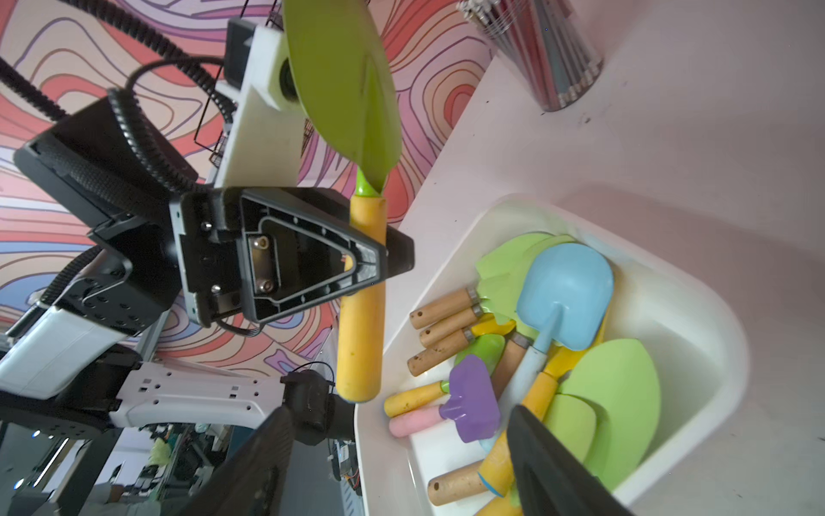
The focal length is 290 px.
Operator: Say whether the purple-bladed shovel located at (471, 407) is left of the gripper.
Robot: No
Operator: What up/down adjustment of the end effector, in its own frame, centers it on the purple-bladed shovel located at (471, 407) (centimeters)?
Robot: Down 16.5 centimeters
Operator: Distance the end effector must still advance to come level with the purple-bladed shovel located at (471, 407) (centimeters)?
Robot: 13.3 centimeters
